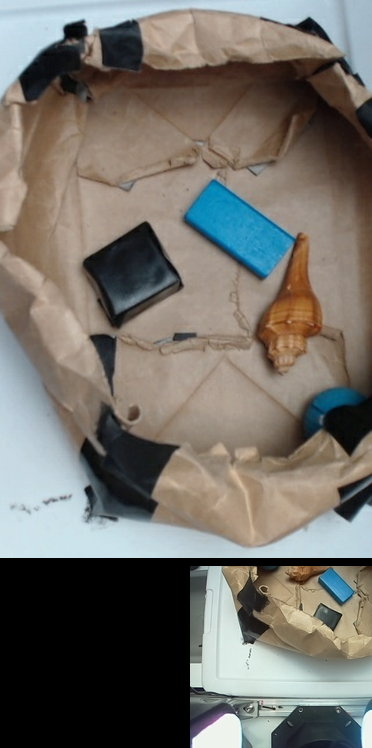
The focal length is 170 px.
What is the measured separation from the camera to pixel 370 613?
0.28m

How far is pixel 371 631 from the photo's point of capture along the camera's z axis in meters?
0.27

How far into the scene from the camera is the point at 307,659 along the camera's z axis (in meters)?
0.30

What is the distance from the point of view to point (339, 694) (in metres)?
0.29

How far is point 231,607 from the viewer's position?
315 millimetres

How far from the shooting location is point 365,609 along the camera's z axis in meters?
0.28

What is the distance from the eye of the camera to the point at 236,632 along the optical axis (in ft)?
1.02

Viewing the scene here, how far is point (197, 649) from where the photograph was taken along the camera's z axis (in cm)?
34.5

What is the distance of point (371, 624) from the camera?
0.28m
